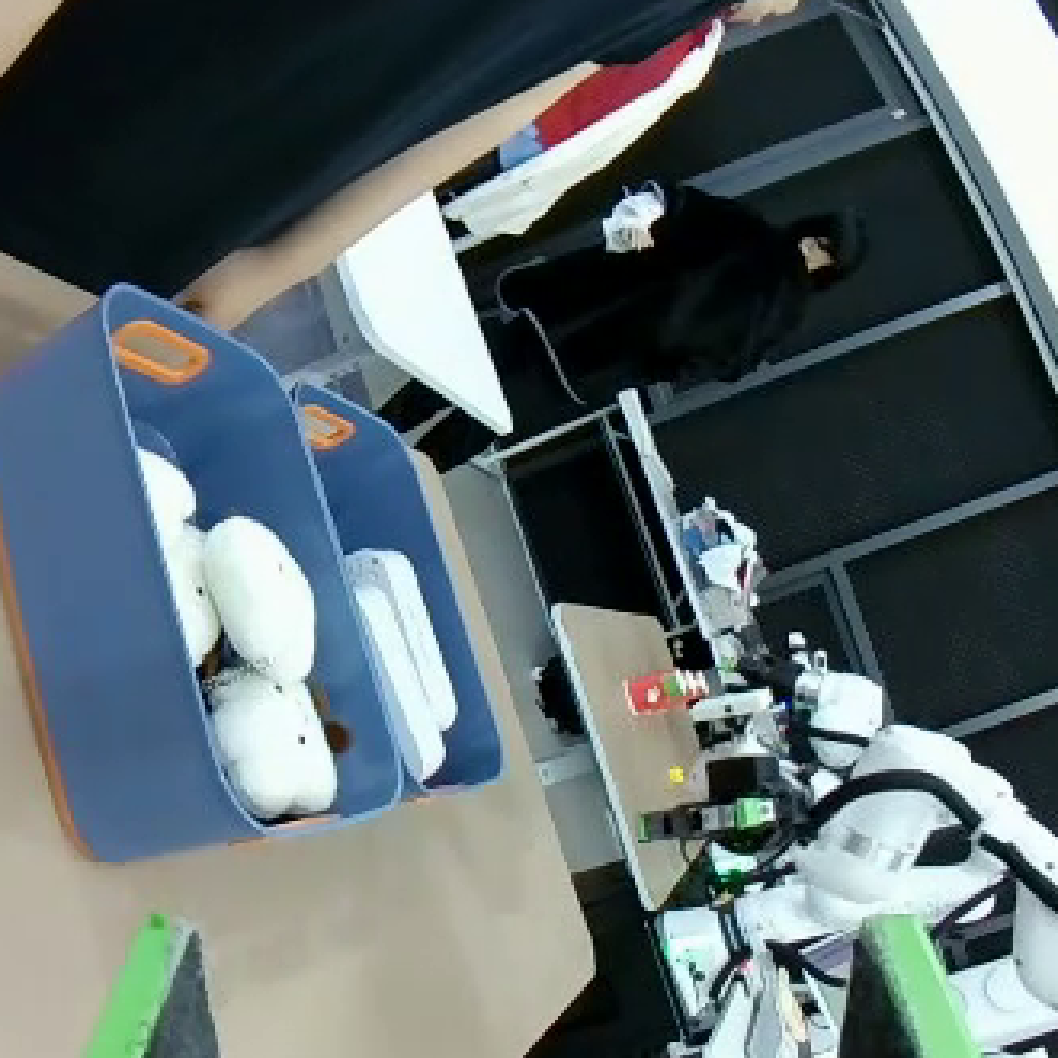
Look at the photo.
Drag the fluffy white plush at (261, 588) horizontally toward the nearest side edge of the frame. Which of its sides is at the front, left or right?
(a) left
(b) right

(a)

Suppose the blue rectangular plastic basket at (123, 726) exactly fills one box and the fluffy white plush at (261, 588) exactly fills another. Which box holds the blue rectangular plastic basket at (123, 726), the bigger box or the smaller box?
(a) the bigger box
(b) the smaller box

(a)

If only a small patch of counter is free, is the blue rectangular plastic basket at (123, 726) the worse one to put there rather than the fluffy white plush at (261, 588)?
(a) yes
(b) no

(a)

